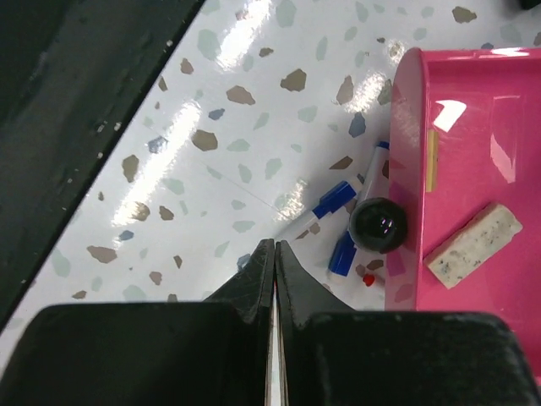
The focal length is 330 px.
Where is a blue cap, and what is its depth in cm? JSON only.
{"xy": [342, 257], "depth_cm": 24.7}
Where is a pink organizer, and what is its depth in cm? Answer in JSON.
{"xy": [467, 106], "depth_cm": 18.4}
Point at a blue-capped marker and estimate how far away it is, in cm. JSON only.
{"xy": [336, 198], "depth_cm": 24.2}
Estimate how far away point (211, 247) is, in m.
0.248
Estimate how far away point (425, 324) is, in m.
0.032
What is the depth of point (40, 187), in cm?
22.7
